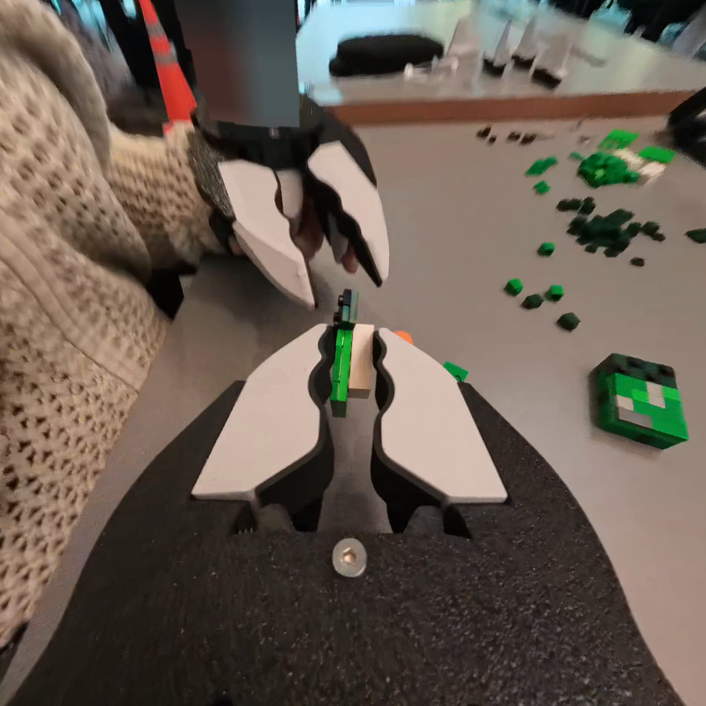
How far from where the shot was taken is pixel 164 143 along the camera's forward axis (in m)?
0.237

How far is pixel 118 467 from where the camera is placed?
170mm

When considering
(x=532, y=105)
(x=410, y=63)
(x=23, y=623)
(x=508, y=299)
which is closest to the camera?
(x=23, y=623)

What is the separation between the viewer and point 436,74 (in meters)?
0.516

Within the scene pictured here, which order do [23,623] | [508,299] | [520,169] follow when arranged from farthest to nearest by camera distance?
[520,169]
[508,299]
[23,623]

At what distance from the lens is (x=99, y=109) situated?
7.64 inches

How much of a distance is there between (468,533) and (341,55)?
71.7cm

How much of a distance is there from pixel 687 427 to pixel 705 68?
28.37 inches

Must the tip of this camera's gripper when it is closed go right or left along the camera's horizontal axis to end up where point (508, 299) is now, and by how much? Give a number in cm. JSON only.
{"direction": "right", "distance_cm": 12.6}

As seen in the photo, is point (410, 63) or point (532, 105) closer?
point (532, 105)

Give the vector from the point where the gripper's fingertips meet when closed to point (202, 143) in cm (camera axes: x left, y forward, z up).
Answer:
(8.2, 1.7, 10.4)

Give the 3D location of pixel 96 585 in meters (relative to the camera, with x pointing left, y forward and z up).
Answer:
(0.042, 0.049, -0.038)

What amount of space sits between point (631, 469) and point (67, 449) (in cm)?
30.5

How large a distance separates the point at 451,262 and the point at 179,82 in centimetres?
246.8

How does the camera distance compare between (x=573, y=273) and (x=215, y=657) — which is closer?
(x=215, y=657)

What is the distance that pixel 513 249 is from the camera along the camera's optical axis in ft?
0.909

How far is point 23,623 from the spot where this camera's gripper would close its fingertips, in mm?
223

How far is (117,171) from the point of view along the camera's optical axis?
0.231 meters

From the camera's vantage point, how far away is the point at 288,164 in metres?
0.180

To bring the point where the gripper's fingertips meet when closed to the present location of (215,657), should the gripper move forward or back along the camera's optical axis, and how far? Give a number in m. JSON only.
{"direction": "back", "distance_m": 0.104}

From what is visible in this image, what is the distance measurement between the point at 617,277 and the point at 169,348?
1.200 feet

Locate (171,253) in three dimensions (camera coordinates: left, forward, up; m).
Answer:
(0.167, 0.273, 0.091)

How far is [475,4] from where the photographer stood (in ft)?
3.301

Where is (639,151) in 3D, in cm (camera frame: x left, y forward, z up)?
(-37.4, 38.6, 26.2)

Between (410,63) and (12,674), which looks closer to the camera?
(12,674)

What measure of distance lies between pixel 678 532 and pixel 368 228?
215 millimetres

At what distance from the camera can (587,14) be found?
272.7cm
